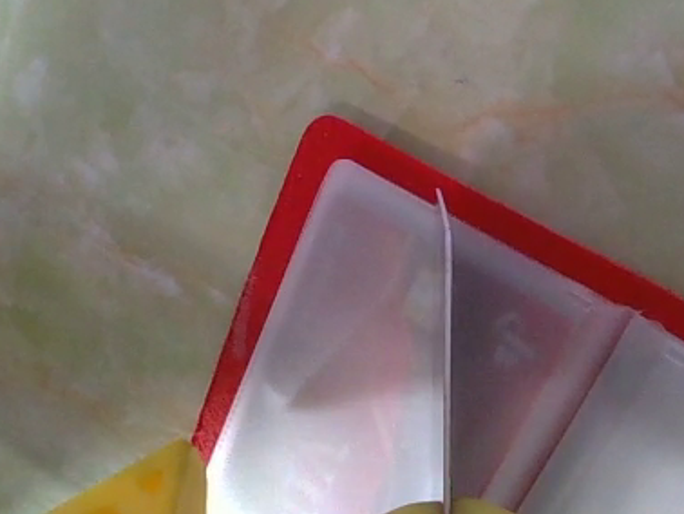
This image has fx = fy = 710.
In the real scene, the credit card seen at 447,353 and pixel 323,116 are separated by 5.7 cm, point to point.
A string stretched from pixel 625,494 to pixel 426,382 would measure 4.4 cm.
Pixel 634,281 has a depth from the camera of 12.4 cm.
A string stretched from pixel 551,151 to pixel 634,281 would measure 2.9 cm.
